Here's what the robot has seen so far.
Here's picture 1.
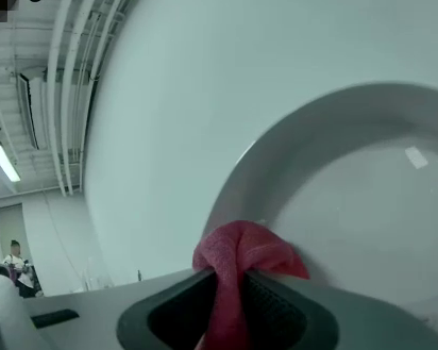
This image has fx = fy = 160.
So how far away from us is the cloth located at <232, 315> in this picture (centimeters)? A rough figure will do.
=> ~8 centimeters
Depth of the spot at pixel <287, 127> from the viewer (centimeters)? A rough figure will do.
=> ~13 centimeters
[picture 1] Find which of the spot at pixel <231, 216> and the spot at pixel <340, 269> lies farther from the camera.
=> the spot at pixel <231, 216>
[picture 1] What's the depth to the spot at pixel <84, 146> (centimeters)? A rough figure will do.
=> ~195 centimeters
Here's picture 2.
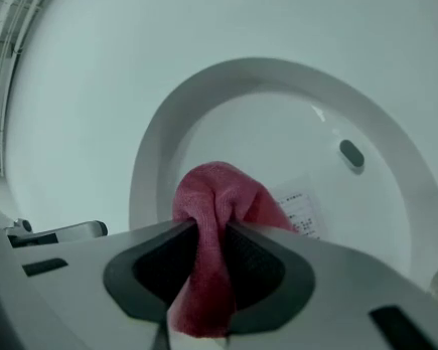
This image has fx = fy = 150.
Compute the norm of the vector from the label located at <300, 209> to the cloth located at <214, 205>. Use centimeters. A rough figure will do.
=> ~13 centimeters
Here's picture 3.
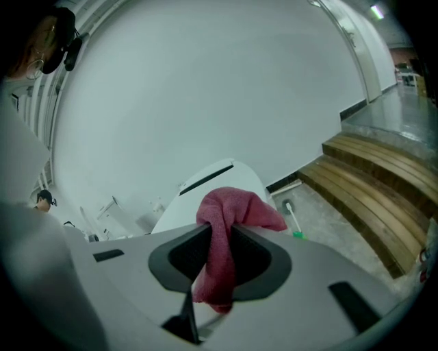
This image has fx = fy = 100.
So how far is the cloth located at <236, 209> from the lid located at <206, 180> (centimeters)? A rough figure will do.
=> ~36 centimeters
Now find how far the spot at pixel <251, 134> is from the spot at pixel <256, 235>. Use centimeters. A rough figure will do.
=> ~70 centimeters
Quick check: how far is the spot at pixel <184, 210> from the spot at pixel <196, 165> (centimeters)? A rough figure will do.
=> ~41 centimeters
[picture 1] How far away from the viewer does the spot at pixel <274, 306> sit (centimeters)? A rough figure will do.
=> ~6 centimeters
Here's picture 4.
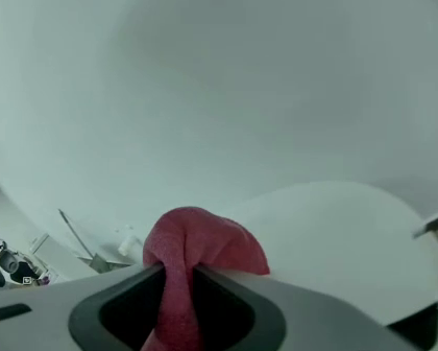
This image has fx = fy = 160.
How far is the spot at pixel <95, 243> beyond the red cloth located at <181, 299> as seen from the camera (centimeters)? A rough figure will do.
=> ~80 centimeters
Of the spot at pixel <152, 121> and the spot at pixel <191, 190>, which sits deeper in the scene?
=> the spot at pixel <191, 190>
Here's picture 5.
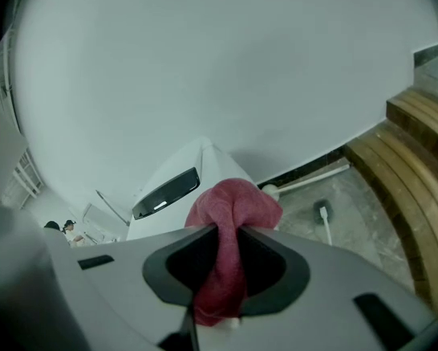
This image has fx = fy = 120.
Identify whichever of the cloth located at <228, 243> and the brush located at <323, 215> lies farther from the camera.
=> the brush
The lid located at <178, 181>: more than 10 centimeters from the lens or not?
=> yes
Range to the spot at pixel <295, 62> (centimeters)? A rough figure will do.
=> ~25 centimeters
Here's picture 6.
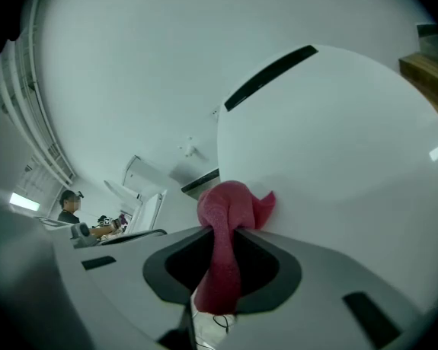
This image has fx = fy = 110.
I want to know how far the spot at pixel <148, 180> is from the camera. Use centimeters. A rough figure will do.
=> ~73 centimeters
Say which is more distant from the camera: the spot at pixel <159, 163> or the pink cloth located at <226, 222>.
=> the spot at pixel <159, 163>
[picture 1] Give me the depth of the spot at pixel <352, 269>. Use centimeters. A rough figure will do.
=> ~9 centimeters
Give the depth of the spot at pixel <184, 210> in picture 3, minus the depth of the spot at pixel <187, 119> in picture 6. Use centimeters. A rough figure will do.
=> -28 centimeters
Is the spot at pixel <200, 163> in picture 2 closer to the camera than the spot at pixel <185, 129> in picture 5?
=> yes
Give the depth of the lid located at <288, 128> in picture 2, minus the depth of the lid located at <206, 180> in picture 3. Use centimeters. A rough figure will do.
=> -29 centimeters
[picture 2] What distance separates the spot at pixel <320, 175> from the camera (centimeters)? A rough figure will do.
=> ~17 centimeters
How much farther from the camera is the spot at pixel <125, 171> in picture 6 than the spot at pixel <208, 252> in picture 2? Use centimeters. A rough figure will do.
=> 57 centimeters
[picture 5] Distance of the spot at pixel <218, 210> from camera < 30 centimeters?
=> yes
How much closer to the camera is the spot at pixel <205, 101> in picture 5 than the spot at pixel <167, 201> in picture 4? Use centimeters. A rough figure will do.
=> 7 centimeters
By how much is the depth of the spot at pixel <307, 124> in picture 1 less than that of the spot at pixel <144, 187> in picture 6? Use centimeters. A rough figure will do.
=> 68 centimeters
